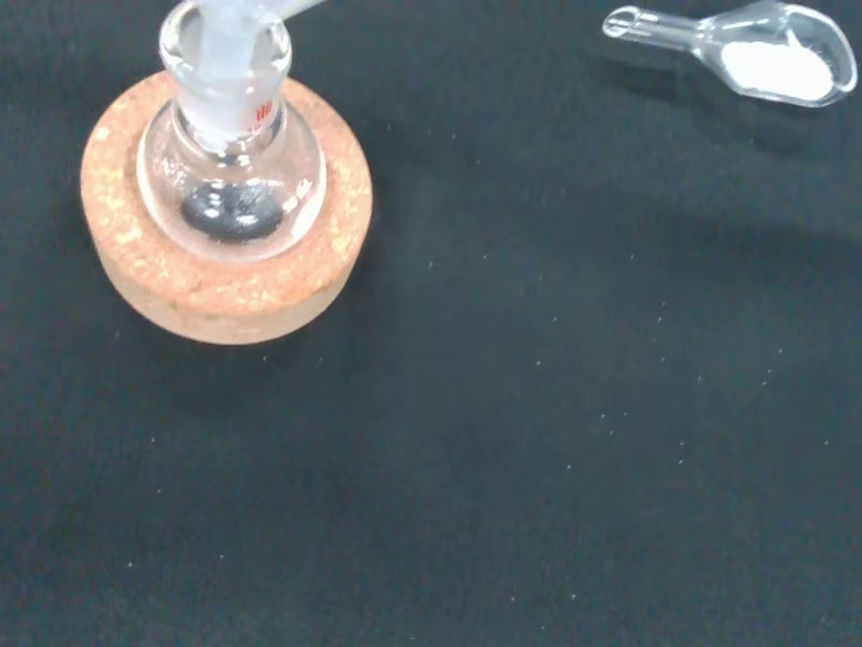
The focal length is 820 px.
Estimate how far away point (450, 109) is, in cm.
29.2
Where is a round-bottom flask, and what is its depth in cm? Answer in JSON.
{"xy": [232, 165], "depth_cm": 20.7}
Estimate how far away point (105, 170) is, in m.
0.22
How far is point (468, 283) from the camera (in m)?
0.27
